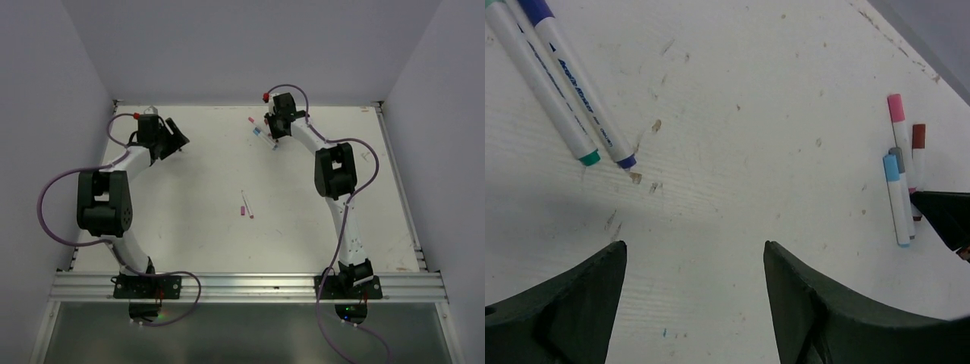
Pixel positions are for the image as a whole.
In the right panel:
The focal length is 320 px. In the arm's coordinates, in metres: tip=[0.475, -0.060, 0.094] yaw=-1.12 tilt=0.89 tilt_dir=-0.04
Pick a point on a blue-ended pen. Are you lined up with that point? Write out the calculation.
Blue-ended pen: pixel (579, 86)
Spot straight below the gripper: (644, 219)
Gap right in the picture ≈ -0.041 m
Gap up in the picture ≈ 0.082 m
Picture right, in the arm's axes = (cos(yaw), sin(yaw)) = (cos(-1.12), sin(-1.12)) = (0.436, -0.900)
Picture up, in the arm's axes = (-sin(yaw), cos(yaw)) = (0.900, 0.436)
Move = gap right × picture right + gap up × picture up = -0.041 × (0.436, -0.900) + 0.082 × (0.900, 0.436) = (0.056, 0.073) m
New position = tip + move = (0.475, -0.060) + (0.056, 0.073) = (0.531, 0.013) m
Length of the move = √(0.056² + 0.073²) = 0.092 m
Lined up (within 0.02 m)? 0.092 ≥ 0.02, so no
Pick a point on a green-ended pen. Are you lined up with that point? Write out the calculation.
Green-ended pen: pixel (535, 77)
Spot straight below the gripper: (644, 219)
Gap right in the picture ≈ -0.063 m
Gap up in the picture ≈ 0.085 m
Picture right, in the arm's axes = (cos(yaw), sin(yaw)) = (cos(-1.12), sin(-1.12)) = (0.436, -0.900)
Picture up, in the arm's axes = (-sin(yaw), cos(yaw)) = (0.900, 0.436)
Move = gap right × picture right + gap up × picture up = -0.063 × (0.436, -0.900) + 0.085 × (0.900, 0.436) = (0.049, 0.094) m
New position = tip + move = (0.475, -0.060) + (0.049, 0.094) = (0.524, 0.034) m
Length of the move = √(0.049² + 0.094²) = 0.106 m
Lined up (within 0.02 m)? 0.106 ≥ 0.02, so no
